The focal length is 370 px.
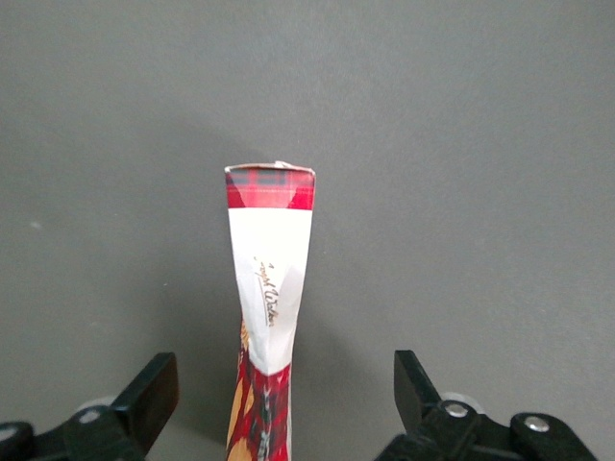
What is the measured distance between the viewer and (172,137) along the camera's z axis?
26.3cm

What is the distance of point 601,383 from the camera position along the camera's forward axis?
0.289 metres

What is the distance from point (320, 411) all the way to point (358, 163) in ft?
0.621

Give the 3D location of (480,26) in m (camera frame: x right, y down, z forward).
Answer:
(0.120, -0.147, 0.261)

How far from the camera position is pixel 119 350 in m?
0.277

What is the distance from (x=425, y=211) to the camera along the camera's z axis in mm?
272

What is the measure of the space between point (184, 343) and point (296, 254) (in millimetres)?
157

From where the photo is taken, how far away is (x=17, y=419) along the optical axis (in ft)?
0.918

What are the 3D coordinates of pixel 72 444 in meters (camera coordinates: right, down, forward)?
(-0.059, 0.052, 0.092)

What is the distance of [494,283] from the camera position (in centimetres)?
27.9

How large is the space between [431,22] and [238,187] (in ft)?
0.646

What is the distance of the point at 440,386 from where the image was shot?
0.285 meters

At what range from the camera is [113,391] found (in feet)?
0.918

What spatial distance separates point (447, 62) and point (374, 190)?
10.4cm

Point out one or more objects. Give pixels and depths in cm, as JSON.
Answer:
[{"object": "box", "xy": [266, 316], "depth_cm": 16.8}]

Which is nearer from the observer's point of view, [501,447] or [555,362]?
[501,447]

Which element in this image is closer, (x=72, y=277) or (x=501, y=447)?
(x=501, y=447)

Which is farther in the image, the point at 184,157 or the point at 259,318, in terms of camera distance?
the point at 184,157
